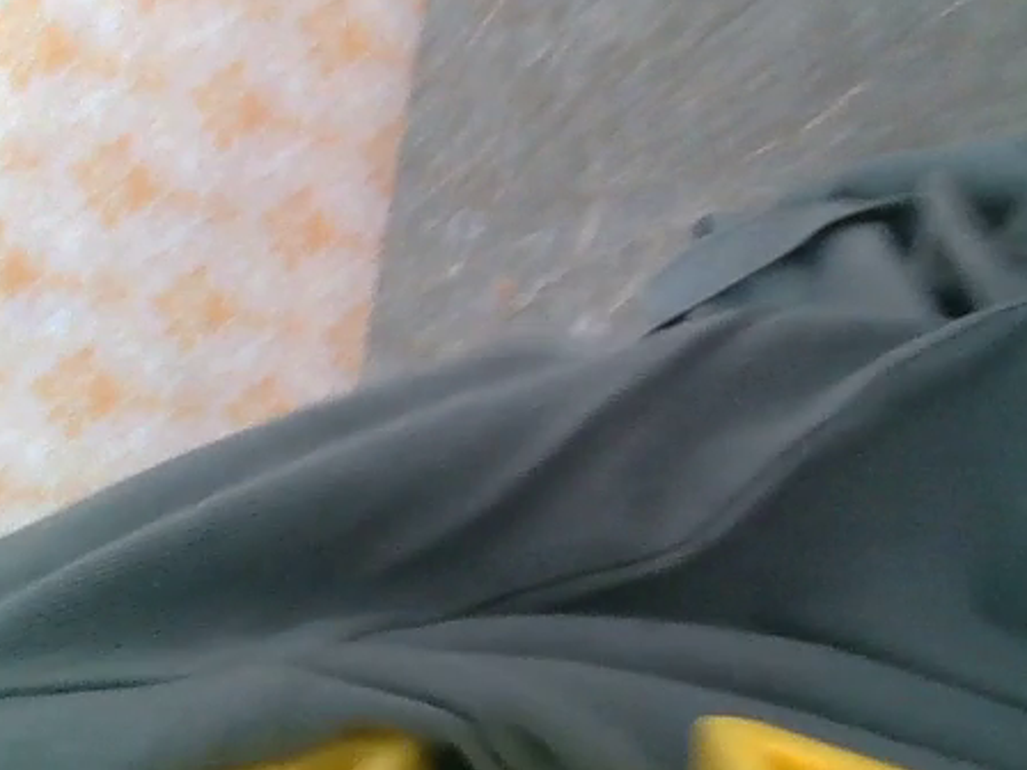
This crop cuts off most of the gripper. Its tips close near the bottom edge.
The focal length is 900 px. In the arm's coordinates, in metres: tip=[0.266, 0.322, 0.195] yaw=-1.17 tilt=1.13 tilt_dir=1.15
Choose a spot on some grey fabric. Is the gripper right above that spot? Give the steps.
Grey fabric: at (934, 509)
Spot straight below the gripper: (567, 760)
Gap right in the picture: about -0.011 m (measured in the arm's xy plane; from this camera angle, the point appears right of the landing spot)
Gap up in the picture: about 0.037 m
Picture right, in the arm's axes = (cos(yaw), sin(yaw)) = (cos(-1.17), sin(-1.17)) = (0.390, -0.921)
Picture up, in the arm's axes = (-sin(yaw), cos(yaw)) = (0.921, 0.390)
Move = gap right * picture right + gap up * picture up = -0.011 * (0.390, -0.921) + 0.037 * (0.921, 0.390) = (0.030, 0.025) m
New position = tip + move = (0.266, 0.322) + (0.030, 0.025) = (0.296, 0.347) m
Length of the move = sqrt(0.030^2 + 0.025^2) = 0.039 m
Lined up (within 0.02 m)? 0.039 >= 0.02, so no
